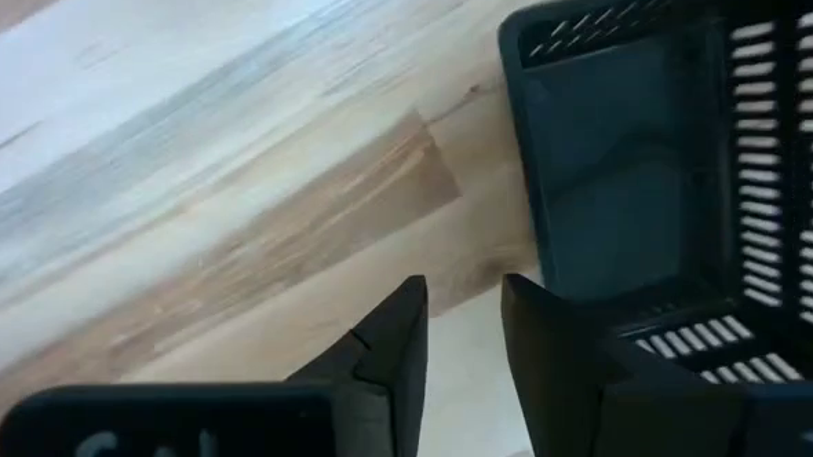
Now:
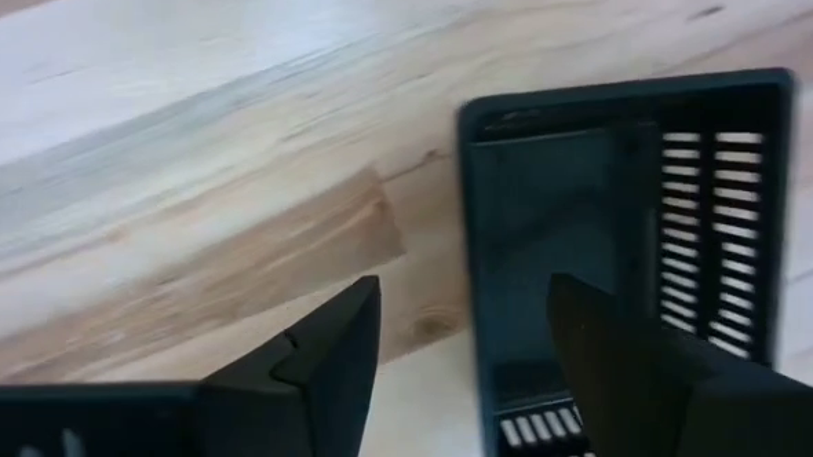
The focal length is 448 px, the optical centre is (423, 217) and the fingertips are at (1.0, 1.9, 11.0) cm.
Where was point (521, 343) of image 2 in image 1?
[593, 277]
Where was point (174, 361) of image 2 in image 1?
[251, 324]
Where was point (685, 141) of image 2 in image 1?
[759, 33]
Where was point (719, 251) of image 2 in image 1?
[808, 153]
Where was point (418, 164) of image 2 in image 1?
[462, 102]
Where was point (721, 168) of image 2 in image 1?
[804, 57]
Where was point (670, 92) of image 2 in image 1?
out of view
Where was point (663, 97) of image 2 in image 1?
out of view
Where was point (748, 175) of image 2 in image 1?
out of view
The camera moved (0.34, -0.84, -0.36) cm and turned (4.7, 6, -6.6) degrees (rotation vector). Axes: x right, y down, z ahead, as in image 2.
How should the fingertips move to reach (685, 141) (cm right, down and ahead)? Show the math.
In image 1: (759, 33)
Lens distortion: small
Without the rotation = (759, 33) rotated by (-4.7, -6, 6.6) degrees = (698, 119)
Parallax in y = 119 − 141 = -22 px
Pixels from centre = 119 − 217 = -98 px
Depth = (focal length × move down − pixels from centre × move ahead) / parallax = (448 × (-0.84) − (-98) × (-0.36)) / (-22) = (-376.32 − 35.28) / (-22) = -411.6 / (-22) = 18.7 cm
Right of the camera ≈ 11.1 cm
Down from the camera ≈ -3.2 cm
From the fingertips = (right, down, depth) − fingertips = (11.1, -3.2, 18.7) − (1.0, 1.9, 11.0) = (10.1, -5.1, 7.7) cm
Between the fingers? no
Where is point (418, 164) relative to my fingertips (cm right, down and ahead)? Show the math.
In image 1: (462, 102)
Lens distortion: small
Without the rotation = (462, 102) rotated by (-4.7, -6, 6.6) degrees = (425, 143)
Parallax in y = 143 − 164 = -21 px
Pixels from centre = 143 − 217 = -74 px
Depth = (focal length × move down − pixels from centre × move ahead) / parallax = (448 × (-0.84) − (-74) × (-0.36)) / (-21) = (-376.32 − 26.64) / (-21) = -402.96 / (-21) = 19.2 cm
Right of the camera = (x − centre x) × depth / focal length = (418 − 423) × 19.2 / 448 = -0.2 cm
Down from the camera = (y − centre y) × depth / focal length = (164 − 217) × 19.2 / 448 = -2.3 cm
From the fingertips = (right, down, depth) − fingertips = (-0.2, -2.3, 19.2) − (1.0, 1.9, 11.0) = (-1.2, -4.2, 8.2) cm
Between the fingers? no
